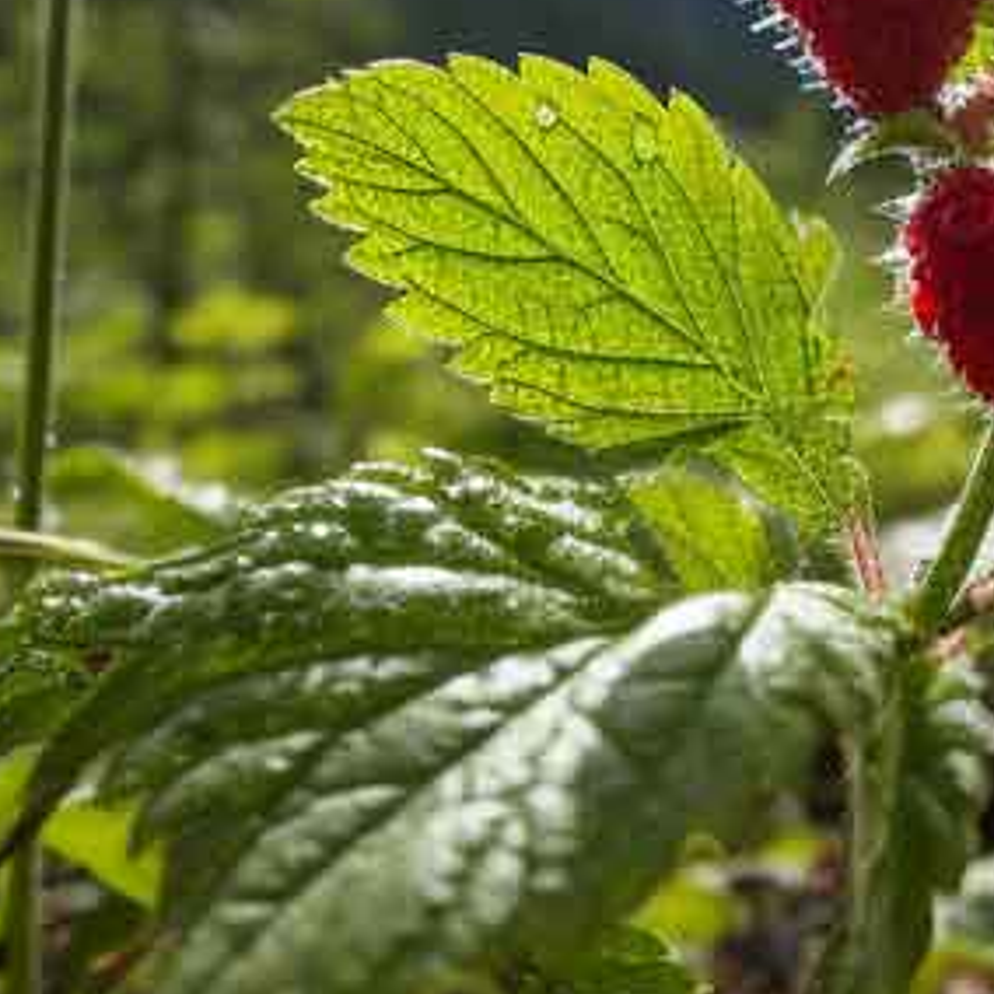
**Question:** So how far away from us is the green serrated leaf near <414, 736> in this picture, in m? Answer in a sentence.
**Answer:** The green serrated leaf near <414, 736> has a depth from the camera of 0.11 metres.

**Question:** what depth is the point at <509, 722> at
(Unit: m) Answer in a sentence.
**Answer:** Along the camera's viewing axis, the point at <509, 722> is 0.11 metres out.

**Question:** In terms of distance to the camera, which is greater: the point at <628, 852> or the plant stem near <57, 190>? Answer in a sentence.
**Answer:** Of the point at <628, 852> and the plant stem near <57, 190>, the one farther from the camera is the plant stem near <57, 190>.

